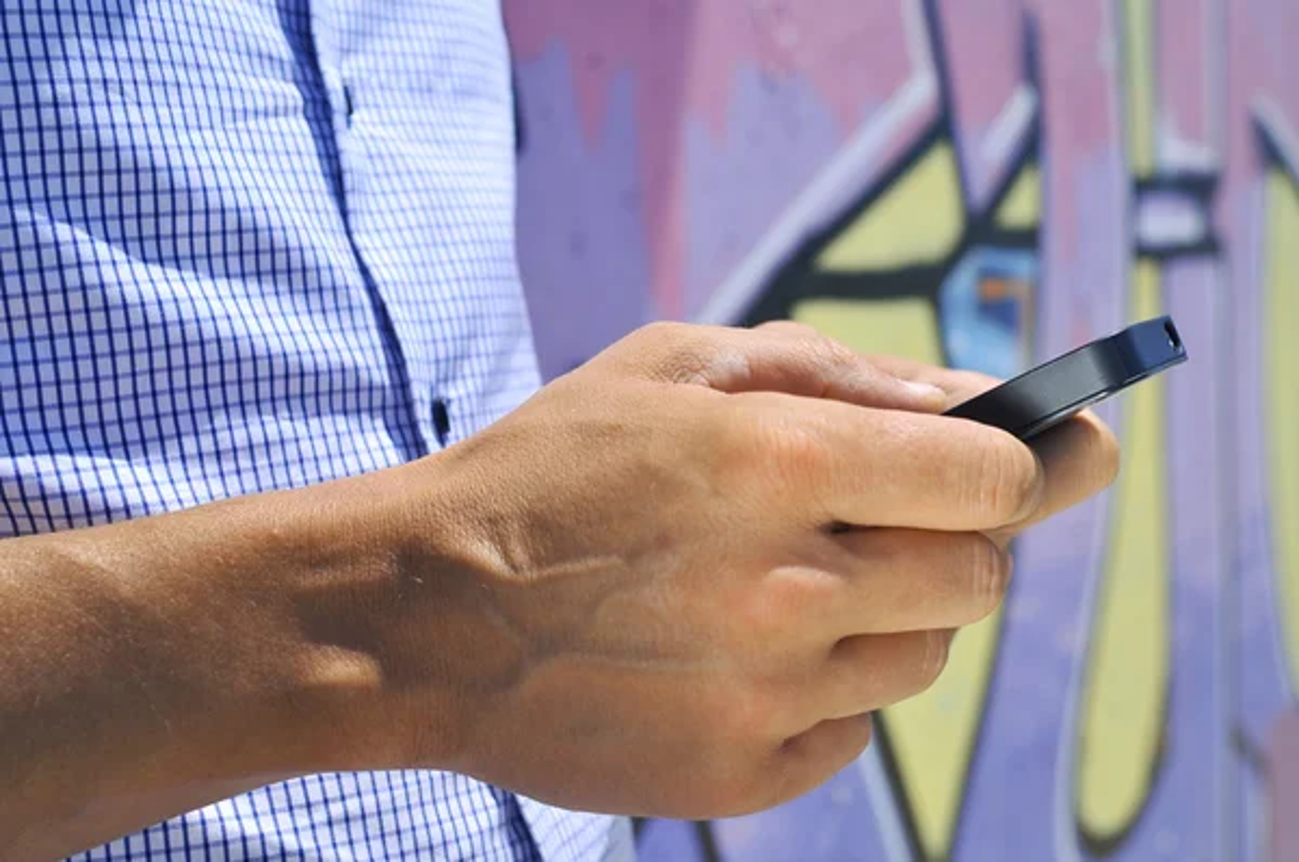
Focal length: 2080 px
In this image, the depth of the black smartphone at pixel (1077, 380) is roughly 53.0cm.
